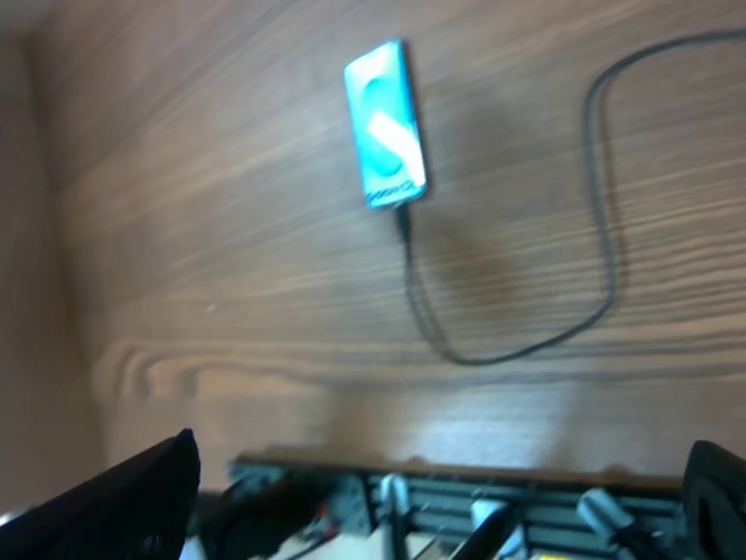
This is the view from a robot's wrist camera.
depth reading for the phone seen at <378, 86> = 47.3 cm
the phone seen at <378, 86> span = 14.6 cm
